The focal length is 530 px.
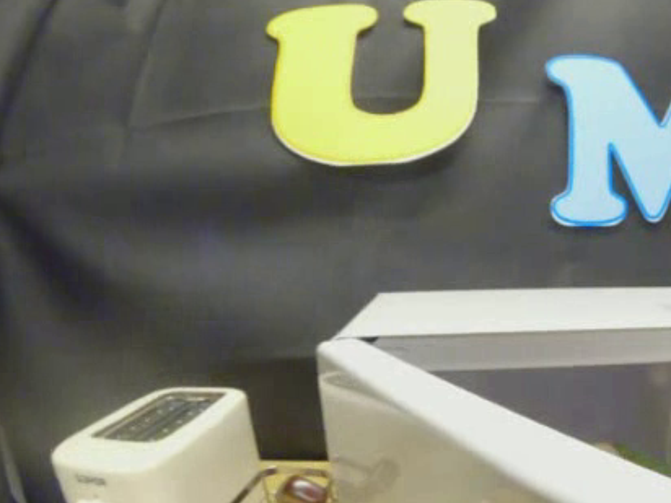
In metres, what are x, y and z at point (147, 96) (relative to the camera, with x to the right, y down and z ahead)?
(-0.321, -0.290, 0.783)

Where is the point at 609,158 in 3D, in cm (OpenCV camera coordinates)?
(40.1, -17.6, 70.3)

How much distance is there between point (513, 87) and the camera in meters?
0.728

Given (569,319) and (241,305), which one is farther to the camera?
(241,305)

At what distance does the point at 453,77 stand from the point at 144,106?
48.2 centimetres

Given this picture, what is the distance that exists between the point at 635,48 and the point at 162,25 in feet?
2.653

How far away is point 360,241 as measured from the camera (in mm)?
718

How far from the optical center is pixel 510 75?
73.2 centimetres

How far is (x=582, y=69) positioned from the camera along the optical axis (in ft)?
2.365

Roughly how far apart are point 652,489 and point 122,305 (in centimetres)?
74.9

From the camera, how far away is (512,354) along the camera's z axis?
13.42 inches

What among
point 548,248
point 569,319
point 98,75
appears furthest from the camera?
point 98,75

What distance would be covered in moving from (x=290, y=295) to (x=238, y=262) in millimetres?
91

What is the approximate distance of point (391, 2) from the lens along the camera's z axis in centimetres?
77.3

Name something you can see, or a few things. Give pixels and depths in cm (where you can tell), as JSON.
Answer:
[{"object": "white microwave", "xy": [658, 375]}, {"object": "white toaster", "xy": [155, 490], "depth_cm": 37.4}]

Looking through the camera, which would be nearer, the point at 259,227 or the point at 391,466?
the point at 391,466

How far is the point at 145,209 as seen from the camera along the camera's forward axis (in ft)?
2.448

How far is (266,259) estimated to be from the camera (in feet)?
2.373
